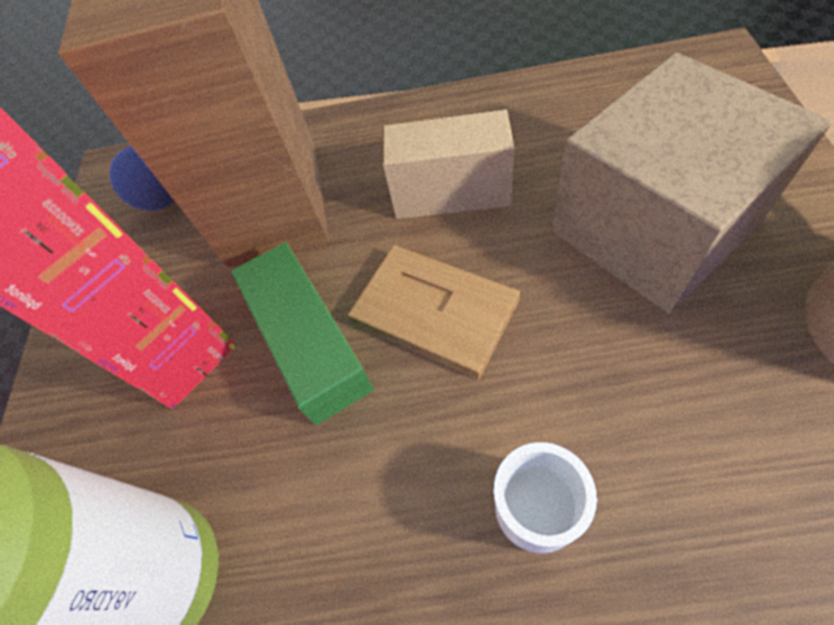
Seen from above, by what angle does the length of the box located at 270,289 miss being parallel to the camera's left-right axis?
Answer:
roughly 59 deg
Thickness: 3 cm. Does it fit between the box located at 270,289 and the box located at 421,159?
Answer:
yes
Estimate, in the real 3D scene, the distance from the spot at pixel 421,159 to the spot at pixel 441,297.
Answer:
roughly 7 cm
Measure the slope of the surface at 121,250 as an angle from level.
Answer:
roughly 90 deg
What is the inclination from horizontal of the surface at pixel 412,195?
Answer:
roughly 90 deg
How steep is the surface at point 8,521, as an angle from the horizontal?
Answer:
roughly 57 deg
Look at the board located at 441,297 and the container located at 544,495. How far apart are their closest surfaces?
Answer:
roughly 4 cm
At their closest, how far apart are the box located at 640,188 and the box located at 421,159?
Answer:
roughly 3 cm
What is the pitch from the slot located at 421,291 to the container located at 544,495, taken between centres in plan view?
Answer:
roughly 11 cm
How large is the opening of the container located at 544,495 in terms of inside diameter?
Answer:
roughly 3 cm
